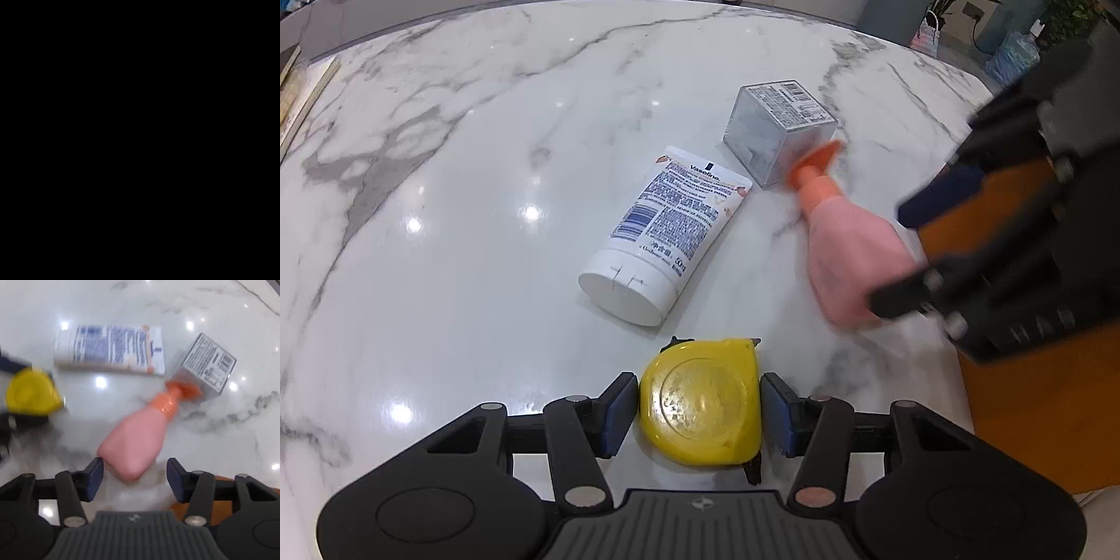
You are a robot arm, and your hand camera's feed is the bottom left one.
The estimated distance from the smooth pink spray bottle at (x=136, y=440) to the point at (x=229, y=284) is 283 mm.
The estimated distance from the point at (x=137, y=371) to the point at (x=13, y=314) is 175 mm.
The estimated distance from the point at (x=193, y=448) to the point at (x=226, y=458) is 42 mm.
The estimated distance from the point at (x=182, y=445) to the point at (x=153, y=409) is 57 mm.
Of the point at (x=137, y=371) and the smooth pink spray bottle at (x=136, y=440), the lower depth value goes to the smooth pink spray bottle at (x=136, y=440).
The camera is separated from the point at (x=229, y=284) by 247 mm.
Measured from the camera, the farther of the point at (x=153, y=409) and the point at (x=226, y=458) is the point at (x=226, y=458).
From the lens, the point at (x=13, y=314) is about 195 mm away.
